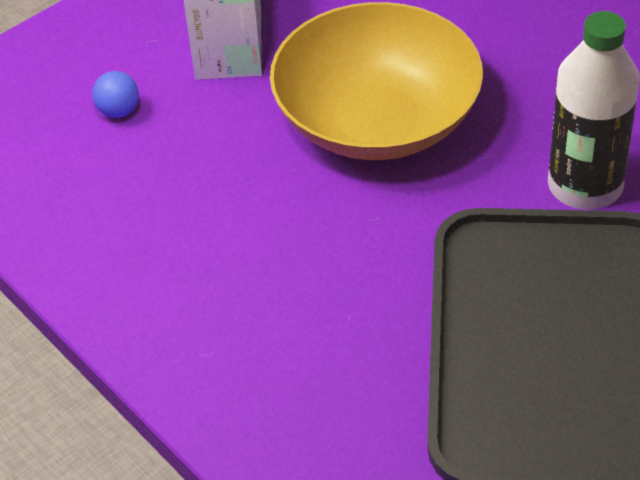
**Question:** Please determine how far apart the ball at pixel <115, 94> and the bottle at pixel <593, 116> are. (in m) Answer in JSON.
**Answer:** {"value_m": 0.41}

**Question:** Find the depth of the ball. (in m) Answer in JSON.
**Answer:** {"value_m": 1.30}

**Question:** i wonder if the ball is wider than 0.06 m
Answer in JSON.
**Answer:** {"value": false}

**Question:** Which has the larger depth value, the bowl or the bottle? Answer in JSON.
**Answer:** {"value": "bowl"}

